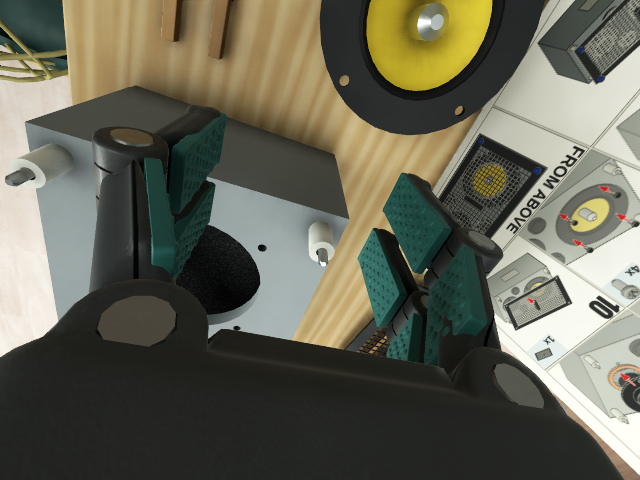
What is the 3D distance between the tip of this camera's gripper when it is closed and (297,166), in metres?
0.131

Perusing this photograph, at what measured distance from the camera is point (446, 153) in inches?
12.49

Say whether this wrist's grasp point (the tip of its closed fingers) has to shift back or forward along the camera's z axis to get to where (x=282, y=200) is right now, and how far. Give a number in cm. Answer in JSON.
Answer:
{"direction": "forward", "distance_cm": 6.8}

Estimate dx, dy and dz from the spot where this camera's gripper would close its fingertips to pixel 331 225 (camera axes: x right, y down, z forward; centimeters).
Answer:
(1.5, 0.2, 8.0)

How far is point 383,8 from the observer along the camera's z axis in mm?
201

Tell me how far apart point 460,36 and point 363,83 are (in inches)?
2.90

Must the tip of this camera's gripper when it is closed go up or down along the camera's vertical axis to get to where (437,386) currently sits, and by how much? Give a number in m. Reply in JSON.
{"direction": "down", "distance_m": 0.034}

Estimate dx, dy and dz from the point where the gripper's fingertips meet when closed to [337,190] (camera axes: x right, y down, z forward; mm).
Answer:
(21, -27, 111)

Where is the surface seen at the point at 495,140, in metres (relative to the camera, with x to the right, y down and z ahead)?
(0.161, -0.091, 0.281)

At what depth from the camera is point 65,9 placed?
0.240 meters

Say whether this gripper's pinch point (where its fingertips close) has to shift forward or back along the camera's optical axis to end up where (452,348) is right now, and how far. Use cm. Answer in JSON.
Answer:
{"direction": "back", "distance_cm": 6.5}

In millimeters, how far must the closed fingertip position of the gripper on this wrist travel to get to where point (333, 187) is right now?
118

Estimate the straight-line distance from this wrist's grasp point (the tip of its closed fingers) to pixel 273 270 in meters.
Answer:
0.111

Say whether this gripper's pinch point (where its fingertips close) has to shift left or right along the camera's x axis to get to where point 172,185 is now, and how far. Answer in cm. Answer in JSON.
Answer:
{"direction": "left", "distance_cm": 3.3}

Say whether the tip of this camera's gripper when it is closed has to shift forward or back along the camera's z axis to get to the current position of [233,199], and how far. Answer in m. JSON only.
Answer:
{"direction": "forward", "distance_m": 0.067}

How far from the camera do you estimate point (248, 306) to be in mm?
257

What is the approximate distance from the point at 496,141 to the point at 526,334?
175mm

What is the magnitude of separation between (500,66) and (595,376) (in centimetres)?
24.2

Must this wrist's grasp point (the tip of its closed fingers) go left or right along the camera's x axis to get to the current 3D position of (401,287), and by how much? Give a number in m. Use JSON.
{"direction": "right", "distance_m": 0.038}

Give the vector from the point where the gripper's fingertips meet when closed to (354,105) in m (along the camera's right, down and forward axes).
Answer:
(0.033, -0.087, 0.097)
